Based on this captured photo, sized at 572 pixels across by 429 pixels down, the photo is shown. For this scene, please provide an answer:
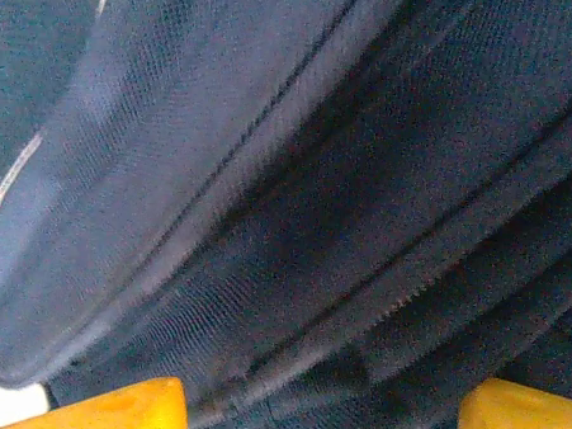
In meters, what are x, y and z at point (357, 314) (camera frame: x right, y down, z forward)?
(0.013, 0.018, 0.090)

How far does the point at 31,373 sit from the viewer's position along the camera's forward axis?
0.497 feet

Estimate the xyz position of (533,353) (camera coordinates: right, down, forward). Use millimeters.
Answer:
(44, 25, 86)

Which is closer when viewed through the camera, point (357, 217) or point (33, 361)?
point (357, 217)

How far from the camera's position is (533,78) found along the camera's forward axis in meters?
0.072

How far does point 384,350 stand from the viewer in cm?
9.1

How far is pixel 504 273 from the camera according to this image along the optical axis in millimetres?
81

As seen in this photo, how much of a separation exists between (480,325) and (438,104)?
0.039m

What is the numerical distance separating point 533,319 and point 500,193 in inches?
0.89

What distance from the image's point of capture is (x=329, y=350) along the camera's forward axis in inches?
3.69

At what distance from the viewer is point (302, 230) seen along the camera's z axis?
3.86 inches

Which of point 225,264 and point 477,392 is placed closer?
point 477,392

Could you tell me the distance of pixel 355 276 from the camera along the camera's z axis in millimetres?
90

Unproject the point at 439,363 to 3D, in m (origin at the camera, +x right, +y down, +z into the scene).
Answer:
(0.028, 0.027, 0.088)

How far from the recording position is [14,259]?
150 millimetres

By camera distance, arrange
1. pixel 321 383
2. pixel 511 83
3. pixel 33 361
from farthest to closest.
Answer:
1. pixel 33 361
2. pixel 321 383
3. pixel 511 83

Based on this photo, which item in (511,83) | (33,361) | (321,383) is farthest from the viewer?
(33,361)

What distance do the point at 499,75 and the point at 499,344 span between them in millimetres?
45

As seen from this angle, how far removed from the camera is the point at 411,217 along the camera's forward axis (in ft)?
0.278

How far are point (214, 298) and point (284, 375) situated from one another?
0.022 m

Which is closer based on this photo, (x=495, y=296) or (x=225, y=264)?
(x=495, y=296)
